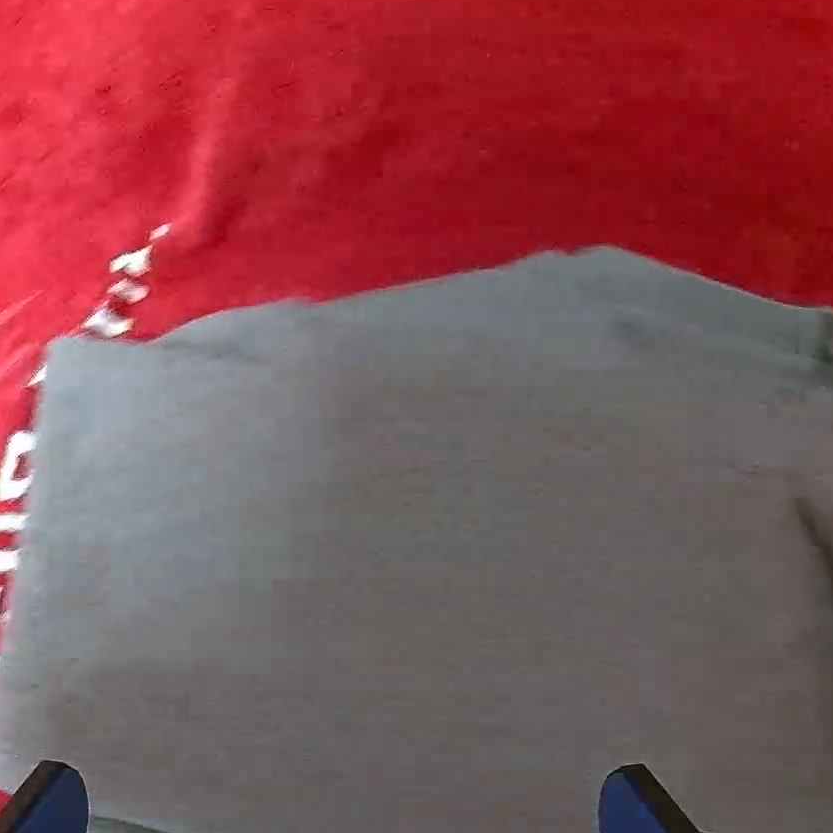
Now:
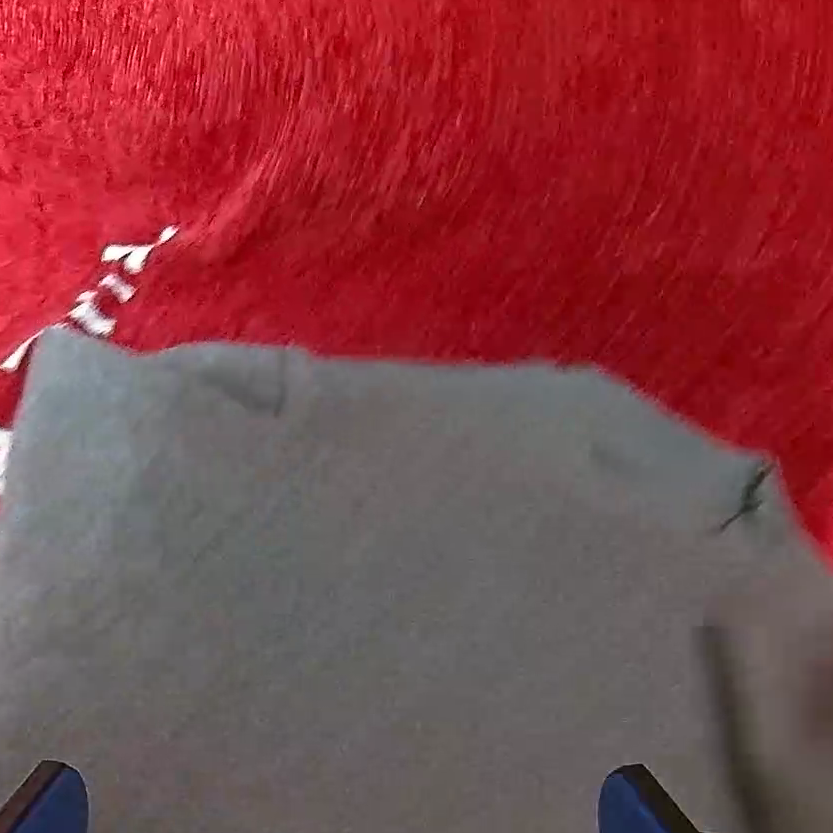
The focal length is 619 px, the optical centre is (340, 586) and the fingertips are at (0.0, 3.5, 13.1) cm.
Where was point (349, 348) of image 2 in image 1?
[343, 288]
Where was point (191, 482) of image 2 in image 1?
[191, 448]
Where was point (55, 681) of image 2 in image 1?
[77, 654]
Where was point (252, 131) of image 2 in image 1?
[186, 120]
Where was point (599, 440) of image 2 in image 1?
[629, 318]
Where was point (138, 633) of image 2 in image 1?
[152, 600]
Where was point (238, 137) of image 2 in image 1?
[177, 129]
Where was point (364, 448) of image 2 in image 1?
[360, 375]
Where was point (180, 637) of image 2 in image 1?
[194, 599]
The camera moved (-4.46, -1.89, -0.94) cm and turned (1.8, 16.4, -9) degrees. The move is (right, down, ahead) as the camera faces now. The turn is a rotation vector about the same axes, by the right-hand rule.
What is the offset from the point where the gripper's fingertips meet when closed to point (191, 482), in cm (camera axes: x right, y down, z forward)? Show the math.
In image 1: (191, 448)
Lens distortion: small
Corrected for the turn = (191, 448) rotated by (-1.8, -16.4, 9) degrees = (12, 415)
Parallax in x = 12 - 191 = -179 px
Pixels from centre = 12 - 340 = -328 px
Depth = (focal length * move right - pixels from centre * move ahead) / parallax = (619 * (-4.46) - (-328) * (-0.94)) / (-179) = (-2760.74 - 308.32) / (-179) = -3069.06 / (-179) = 17.1 cm
Right of the camera ~ -4.3 cm
Down from the camera ~ -3.0 cm
From the fingertips = (right, down, depth) - fingertips = (-4.3, -3.0, 17.1) - (0.0, 3.5, 13.1) = (-4.3, -6.5, 4.0) cm
Would the fingertips close on that exact spot? no
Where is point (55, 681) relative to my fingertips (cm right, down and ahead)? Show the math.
In image 1: (77, 654)
Lens distortion: large, but it mostly cancels out here
Corrected for the turn = (77, 654) rotated by (-1.8, -16.4, 9) degrees = (-181, 623)
Parallax in x = -181 - 55 = -236 px
Pixels from centre = -181 - 340 = -521 px
Depth = (focal length * move right - pixels from centre * move ahead) / parallax = (619 * (-4.46) - (-521) * (-0.94)) / (-236) = (-2760.74 - 489.74) / (-236) = -3250.48 / (-236) = 13.8 cm
Right of the camera ~ -6.9 cm
Down from the camera ~ 2.3 cm
From the fingertips = (right, down, depth) - fingertips = (-6.9, 2.3, 13.8) - (0.0, 3.5, 13.1) = (-6.9, -1.2, 0.7) cm
Would the fingertips close on that exact spot? no
